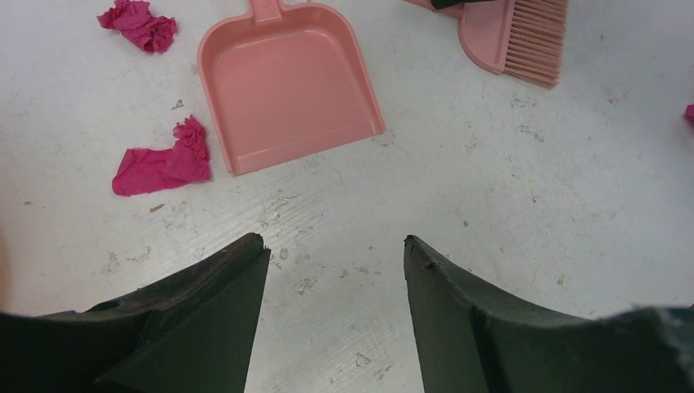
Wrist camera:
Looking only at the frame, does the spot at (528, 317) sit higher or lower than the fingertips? lower
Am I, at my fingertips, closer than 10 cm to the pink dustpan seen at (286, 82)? no
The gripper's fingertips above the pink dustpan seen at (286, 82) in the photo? no
